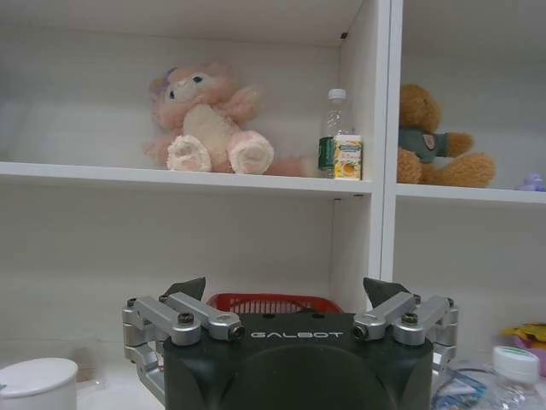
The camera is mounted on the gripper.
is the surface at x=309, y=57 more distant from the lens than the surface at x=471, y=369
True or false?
true

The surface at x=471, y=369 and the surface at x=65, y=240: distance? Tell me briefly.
Around 83.4 cm, point to point.

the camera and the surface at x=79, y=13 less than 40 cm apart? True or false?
false

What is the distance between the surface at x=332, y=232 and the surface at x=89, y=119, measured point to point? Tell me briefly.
About 57.9 cm.

